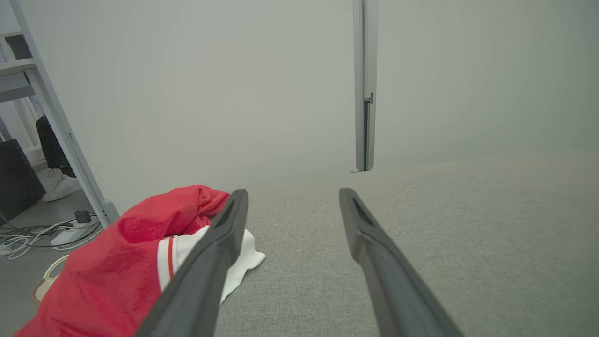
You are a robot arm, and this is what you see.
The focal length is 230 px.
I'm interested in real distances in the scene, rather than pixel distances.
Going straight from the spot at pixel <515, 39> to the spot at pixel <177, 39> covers 100.6 cm.
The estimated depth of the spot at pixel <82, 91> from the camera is 68.8 cm.
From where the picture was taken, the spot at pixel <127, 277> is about 21.4 cm away.
